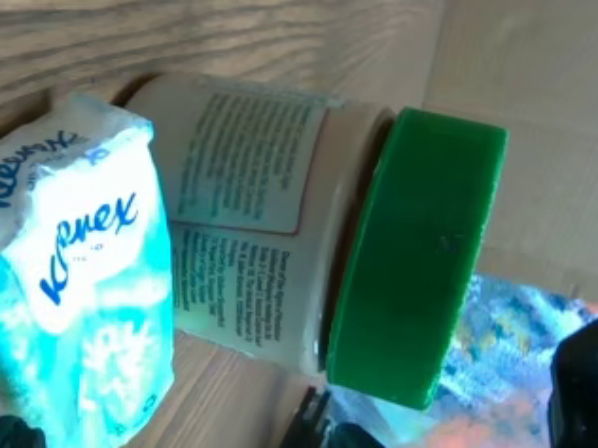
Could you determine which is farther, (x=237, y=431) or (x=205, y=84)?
(x=237, y=431)

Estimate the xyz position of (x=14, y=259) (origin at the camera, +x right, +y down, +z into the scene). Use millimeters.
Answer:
(-41, 5, 82)

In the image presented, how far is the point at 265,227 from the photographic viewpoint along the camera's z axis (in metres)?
0.126

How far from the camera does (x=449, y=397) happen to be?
104.1cm

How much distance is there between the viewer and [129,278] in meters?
0.111

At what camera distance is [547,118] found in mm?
809

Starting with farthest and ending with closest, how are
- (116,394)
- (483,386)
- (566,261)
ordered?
(483,386) → (566,261) → (116,394)

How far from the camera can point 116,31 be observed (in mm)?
137

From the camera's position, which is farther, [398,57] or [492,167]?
[398,57]

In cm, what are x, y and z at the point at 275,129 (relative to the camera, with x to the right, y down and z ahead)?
(-0.6, -2.0, 13.3)

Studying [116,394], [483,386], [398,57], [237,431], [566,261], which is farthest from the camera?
[483,386]

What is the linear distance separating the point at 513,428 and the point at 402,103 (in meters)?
0.635

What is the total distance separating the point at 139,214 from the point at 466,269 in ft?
0.199

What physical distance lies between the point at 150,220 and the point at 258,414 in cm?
29.5

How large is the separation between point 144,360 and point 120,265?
2.4 centimetres

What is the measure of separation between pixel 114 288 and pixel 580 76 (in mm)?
783

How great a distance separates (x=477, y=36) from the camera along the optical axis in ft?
2.588

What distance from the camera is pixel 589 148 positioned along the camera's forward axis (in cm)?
81.4

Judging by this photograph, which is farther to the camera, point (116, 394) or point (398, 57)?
point (398, 57)

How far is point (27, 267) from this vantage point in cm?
8.4

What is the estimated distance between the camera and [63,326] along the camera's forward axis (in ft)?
0.308

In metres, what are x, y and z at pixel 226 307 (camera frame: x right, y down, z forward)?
(-0.016, 0.018, 0.134)

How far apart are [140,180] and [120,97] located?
0.045 meters
